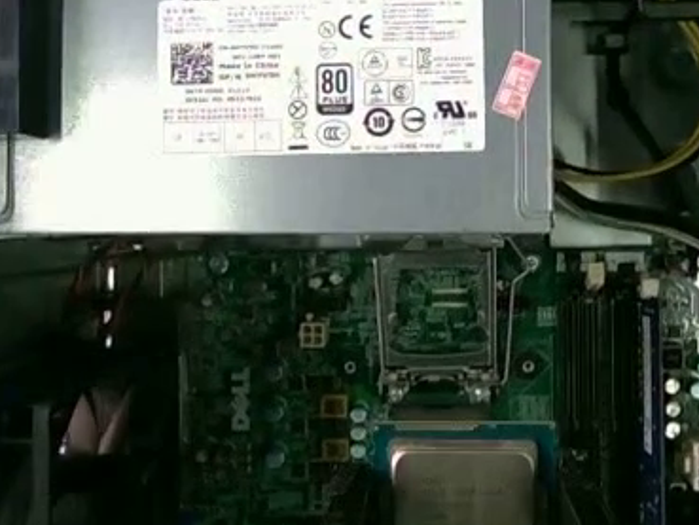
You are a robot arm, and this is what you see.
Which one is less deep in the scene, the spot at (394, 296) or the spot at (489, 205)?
the spot at (489, 205)

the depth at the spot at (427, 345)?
31.7 centimetres

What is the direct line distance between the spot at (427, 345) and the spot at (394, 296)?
2.5 centimetres

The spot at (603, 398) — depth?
30.8 centimetres

